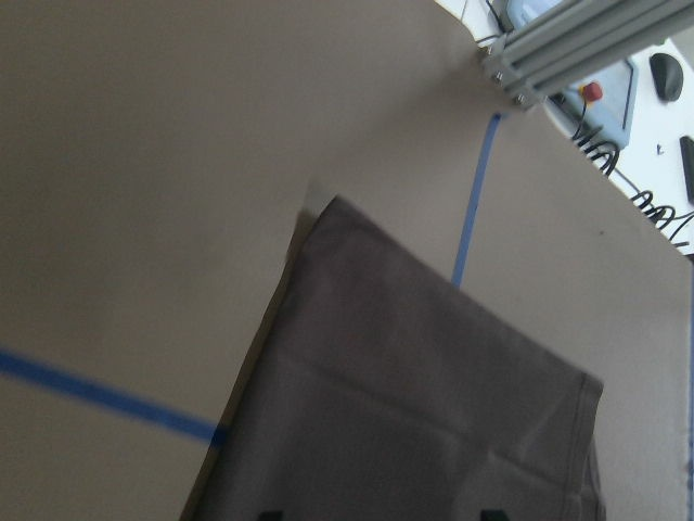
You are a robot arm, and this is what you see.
The spot at pixel (432, 167) has a depth from the camera of 370 mm.
Relative to the camera, the spot at pixel (677, 316) sits at a depth of 541 mm.
Checking the spot at pixel (396, 84) against the spot at pixel (16, 259), the one with less depth is the spot at pixel (16, 259).
The spot at pixel (434, 481) has a depth from the camera of 326 mm.
In the real scene, the spot at pixel (16, 259) and the spot at pixel (9, 217) are separated by 19 mm, point to point.
The camera is separated from the spot at pixel (468, 281) by 373 mm.
